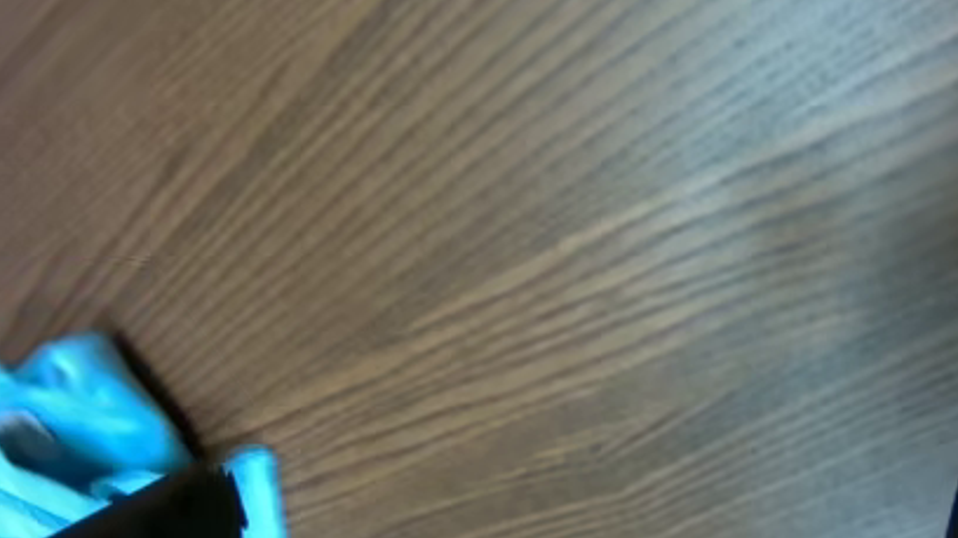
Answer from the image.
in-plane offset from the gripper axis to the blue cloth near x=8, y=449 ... 295 mm left, then 188 mm down
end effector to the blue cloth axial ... 222 mm
